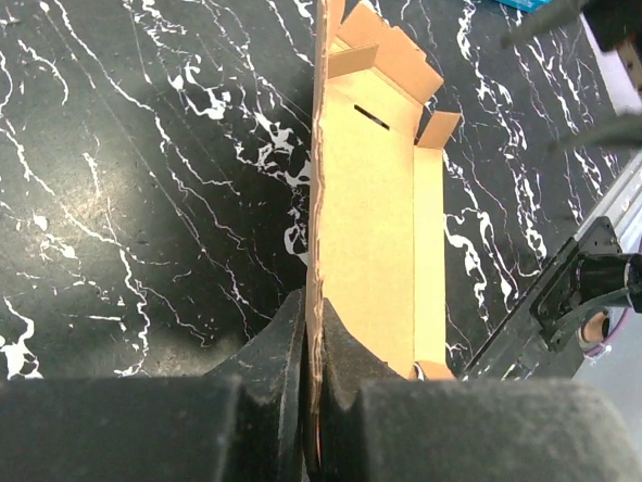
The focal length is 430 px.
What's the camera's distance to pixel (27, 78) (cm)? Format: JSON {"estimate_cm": 24.3}
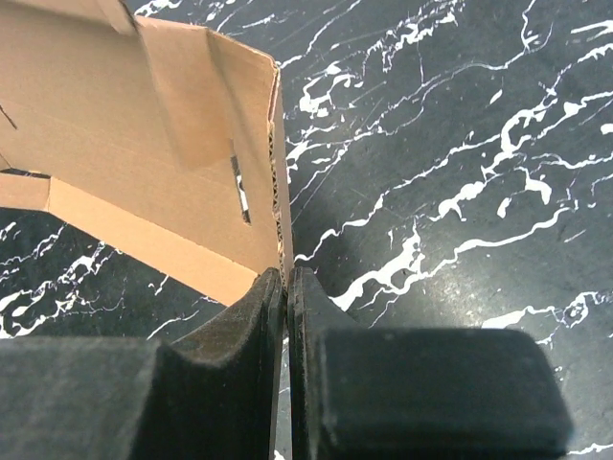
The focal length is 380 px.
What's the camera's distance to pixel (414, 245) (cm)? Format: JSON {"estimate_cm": 21.5}
